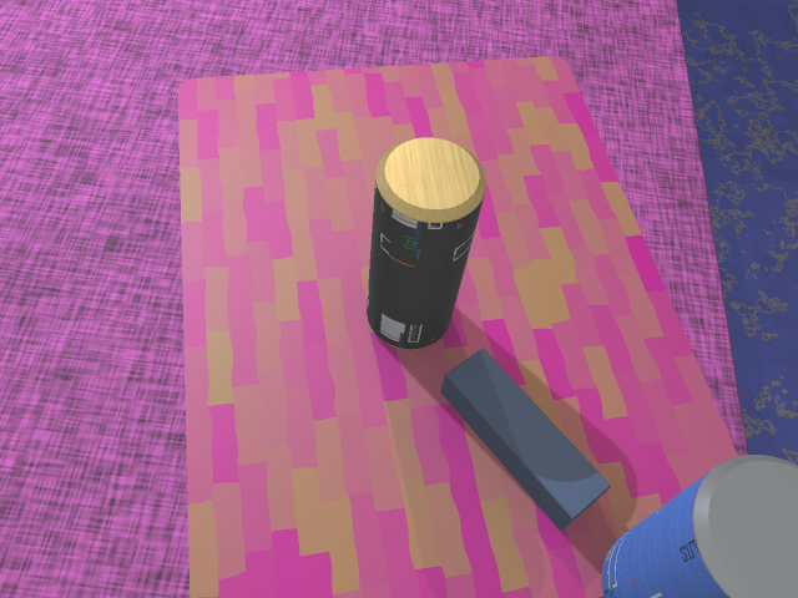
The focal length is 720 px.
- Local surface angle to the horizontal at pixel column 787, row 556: 0°
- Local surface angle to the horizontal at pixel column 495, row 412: 0°
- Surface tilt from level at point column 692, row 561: 90°
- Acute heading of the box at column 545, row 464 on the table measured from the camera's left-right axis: 52°
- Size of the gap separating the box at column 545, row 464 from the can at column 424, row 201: 26 mm
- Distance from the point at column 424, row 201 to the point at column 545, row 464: 157 mm
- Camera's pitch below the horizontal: 58°
